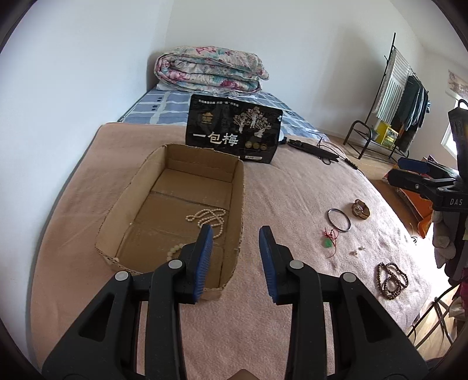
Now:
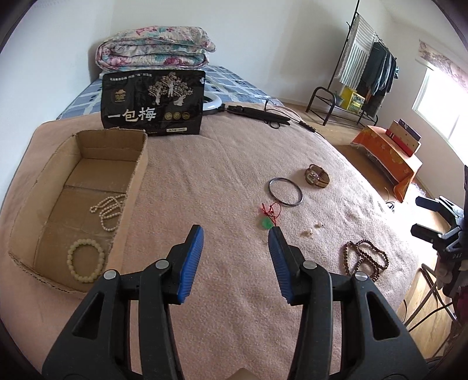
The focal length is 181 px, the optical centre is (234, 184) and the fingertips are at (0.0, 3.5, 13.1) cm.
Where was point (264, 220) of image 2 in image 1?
[326, 241]
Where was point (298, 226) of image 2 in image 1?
[348, 247]
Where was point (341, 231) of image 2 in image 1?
[376, 254]
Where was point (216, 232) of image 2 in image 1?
[295, 247]
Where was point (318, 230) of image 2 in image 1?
[360, 252]
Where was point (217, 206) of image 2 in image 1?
[294, 227]
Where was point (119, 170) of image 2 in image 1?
[209, 186]
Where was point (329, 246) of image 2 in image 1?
[368, 264]
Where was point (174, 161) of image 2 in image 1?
[255, 185]
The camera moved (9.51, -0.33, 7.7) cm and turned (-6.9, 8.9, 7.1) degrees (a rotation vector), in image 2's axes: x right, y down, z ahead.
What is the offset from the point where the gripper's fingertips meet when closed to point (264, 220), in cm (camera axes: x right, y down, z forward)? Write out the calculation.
Match in image 1: (326, 241)
Lens distortion: too large to triangulate
Estimated depth ≈ 27.3 cm
Right of the camera ≈ 4.6 cm
Down from the camera ≈ 5.6 cm
Offset = (right, down, depth) − fingertips = (4.6, 5.6, 27.3) − (0.0, 3.5, 13.1) = (4.6, 2.1, 14.2) cm
Is that point where the fingertips would close? no
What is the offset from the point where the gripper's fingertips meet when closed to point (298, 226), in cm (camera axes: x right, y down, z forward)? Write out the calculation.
Match in image 1: (348, 247)
Lens distortion: too large to triangulate
Estimated depth ≈ 27.9 cm
Right of the camera ≈ 10.5 cm
Down from the camera ≈ 6.9 cm
Offset = (right, down, depth) − fingertips = (10.5, 6.9, 27.9) − (0.0, 3.5, 13.1) = (10.5, 3.4, 14.8) cm
Is that point where the fingertips would close? no
